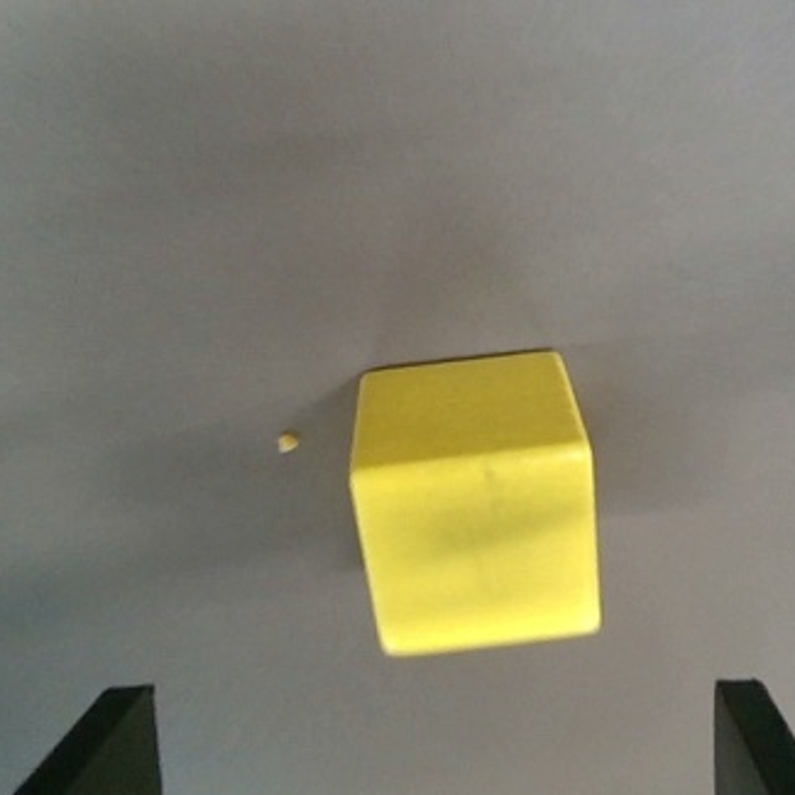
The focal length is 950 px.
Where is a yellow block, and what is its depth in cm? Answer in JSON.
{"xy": [475, 510], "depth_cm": 18.8}
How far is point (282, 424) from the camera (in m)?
0.24
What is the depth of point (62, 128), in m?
0.21
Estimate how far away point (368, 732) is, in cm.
29.2
